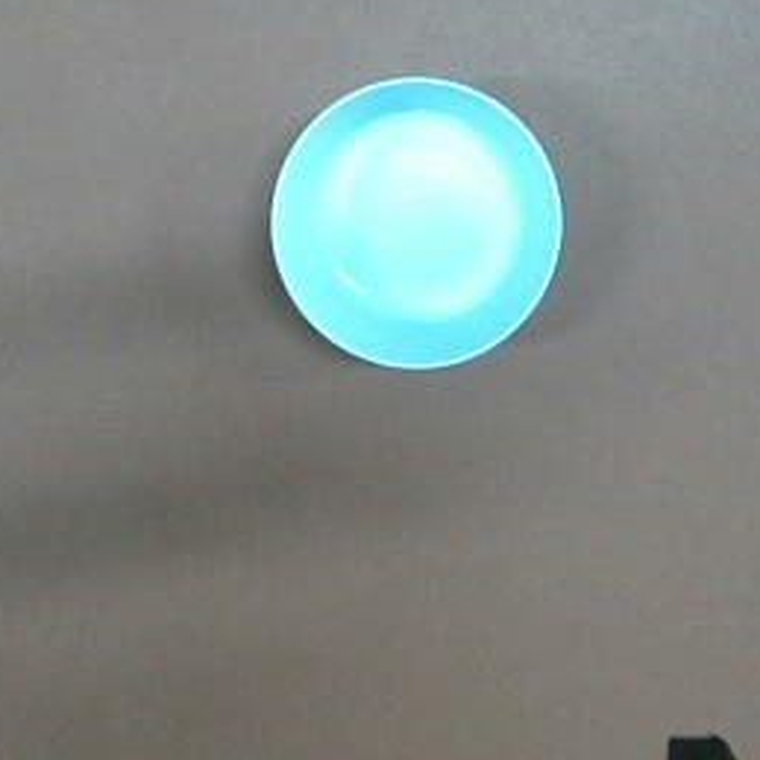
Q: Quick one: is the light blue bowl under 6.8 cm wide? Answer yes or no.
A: no
